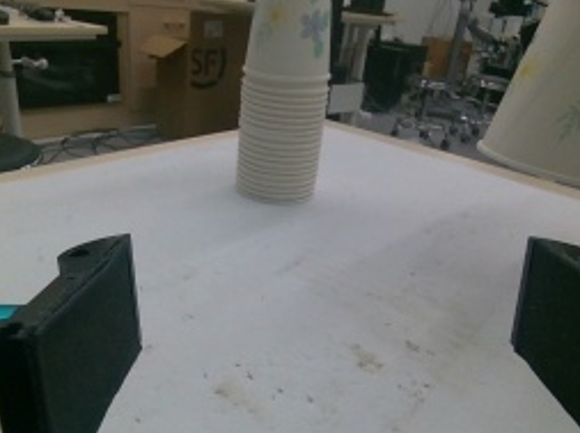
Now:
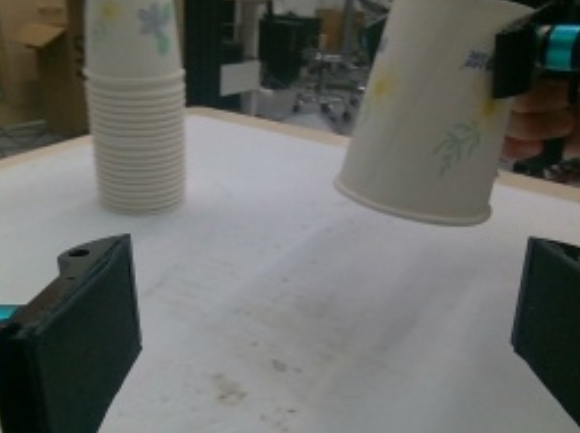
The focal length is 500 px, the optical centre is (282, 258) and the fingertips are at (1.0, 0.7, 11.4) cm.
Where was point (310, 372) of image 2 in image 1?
[442, 355]
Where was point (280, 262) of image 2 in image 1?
[407, 257]
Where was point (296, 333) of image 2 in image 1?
[426, 321]
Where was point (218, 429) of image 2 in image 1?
[360, 390]
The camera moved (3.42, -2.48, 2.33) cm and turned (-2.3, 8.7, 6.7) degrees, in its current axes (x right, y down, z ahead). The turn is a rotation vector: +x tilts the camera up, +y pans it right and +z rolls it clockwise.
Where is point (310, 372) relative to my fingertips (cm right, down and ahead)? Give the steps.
Match in image 1: (442, 355)
Lens distortion: small
Corrected for the turn = (442, 355) rotated by (2.3, -8.7, -6.7) degrees = (370, 317)
Shift in x = 370 - 310 = 60 px
Pixels from centre = 370 - 282 = 88 px
Depth = (focal length * move right - pixels from centre * move ahead) / shift = (500 * 3.42 - 88 * 2.33) / 60 = (1710 - 205.04) / 60 = 1504.96 / 60 = 25.1 cm
Right of the camera = (x - centre x) * depth / focal length = (310 - 282) * 25.1 / 500 = 1.4 cm
Down from the camera = (y - centre y) * depth / focal length = (372 - 258) * 25.1 / 500 = 5.7 cm
From the fingertips = (right, down, depth) - fingertips = (1.4, 5.7, 25.1) - (1.0, 0.7, 11.4) = (0.4, 5.0, 13.7) cm
Would the fingertips close on that exact spot? no
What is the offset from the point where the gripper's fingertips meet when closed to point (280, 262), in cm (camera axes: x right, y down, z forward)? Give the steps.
Match in image 1: (407, 257)
Lens distortion: small
Corrected for the turn = (407, 257) rotated by (2.3, -8.7, -6.7) degrees = (327, 227)
Shift in x = 327 - 280 = 47 px
Pixels from centre = 327 - 282 = 45 px
Depth = (focal length * move right - pixels from centre * move ahead) / shift = (500 * 3.42 - 45 * 2.33) / 47 = (1710 - 104.85) / 47 = 1605.15 / 47 = 34.2 cm
Right of the camera = (x - centre x) * depth / focal length = (280 - 282) * 34.2 / 500 = -0.1 cm
Down from the camera = (y - centre y) * depth / focal length = (262 - 258) * 34.2 / 500 = 0.3 cm
From the fingertips = (right, down, depth) - fingertips = (-0.1, 0.3, 34.2) - (1.0, 0.7, 11.4) = (-1.1, -0.4, 22.8) cm
Would the fingertips close on that exact spot? no
